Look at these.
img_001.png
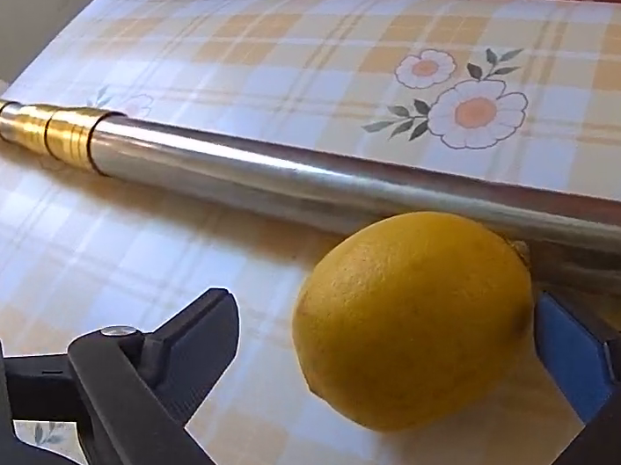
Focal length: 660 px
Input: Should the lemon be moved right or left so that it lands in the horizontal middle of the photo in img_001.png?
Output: left
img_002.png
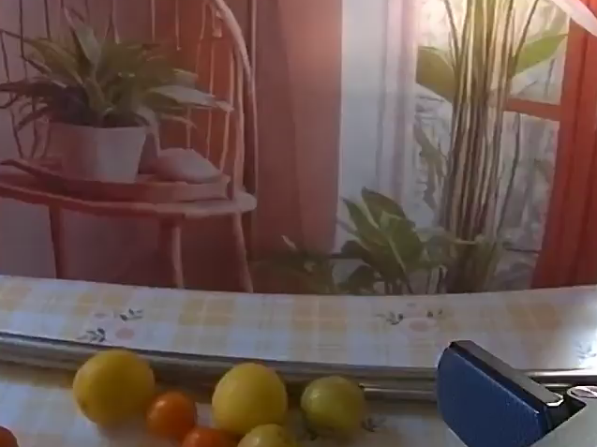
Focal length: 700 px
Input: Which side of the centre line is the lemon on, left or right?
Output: left
